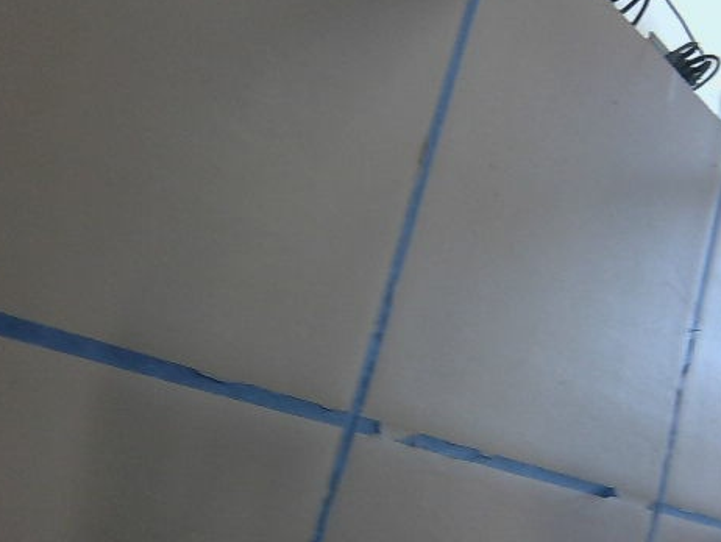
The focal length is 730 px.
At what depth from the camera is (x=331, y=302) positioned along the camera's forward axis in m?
0.440

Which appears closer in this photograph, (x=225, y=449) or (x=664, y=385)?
(x=225, y=449)

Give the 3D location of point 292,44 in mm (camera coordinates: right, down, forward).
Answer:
(-39, -130, 423)

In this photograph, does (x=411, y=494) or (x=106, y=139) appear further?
(x=411, y=494)

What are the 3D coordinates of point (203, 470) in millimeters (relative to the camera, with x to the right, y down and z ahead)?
(-83, 106, 388)

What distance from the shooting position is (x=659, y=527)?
2.222 feet

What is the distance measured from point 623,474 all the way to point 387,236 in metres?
0.344

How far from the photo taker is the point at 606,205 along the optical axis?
618mm

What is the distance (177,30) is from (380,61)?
135 mm

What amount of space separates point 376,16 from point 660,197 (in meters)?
0.358

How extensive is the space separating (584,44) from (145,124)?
0.388m

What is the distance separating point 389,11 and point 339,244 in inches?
6.09

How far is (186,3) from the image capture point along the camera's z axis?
1.258 feet

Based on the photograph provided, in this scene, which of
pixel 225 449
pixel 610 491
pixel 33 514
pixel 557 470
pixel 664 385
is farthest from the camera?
pixel 664 385

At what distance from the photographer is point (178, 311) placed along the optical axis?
38.0 centimetres

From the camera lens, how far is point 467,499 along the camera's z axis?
512 mm

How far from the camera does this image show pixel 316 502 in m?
0.432

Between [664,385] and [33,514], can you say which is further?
[664,385]

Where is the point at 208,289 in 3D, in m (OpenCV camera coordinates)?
(-0.080, 0.010, 0.391)

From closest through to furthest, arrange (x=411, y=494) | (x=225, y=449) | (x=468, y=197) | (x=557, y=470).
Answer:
(x=225, y=449), (x=411, y=494), (x=468, y=197), (x=557, y=470)

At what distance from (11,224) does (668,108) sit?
1.919 ft

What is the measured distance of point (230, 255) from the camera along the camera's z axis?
39.9 centimetres

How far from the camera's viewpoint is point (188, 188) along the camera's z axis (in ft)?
1.258
